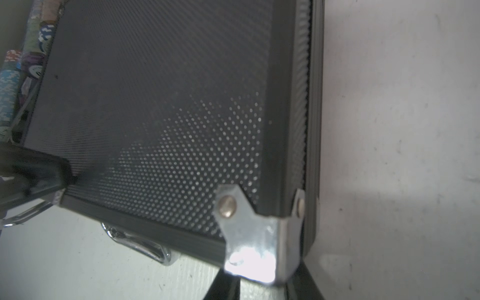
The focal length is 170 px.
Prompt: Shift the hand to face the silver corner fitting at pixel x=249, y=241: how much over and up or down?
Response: Left: 0.0 inches, then up: 1.7 inches

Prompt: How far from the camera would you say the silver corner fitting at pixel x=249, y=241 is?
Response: 2.1 inches

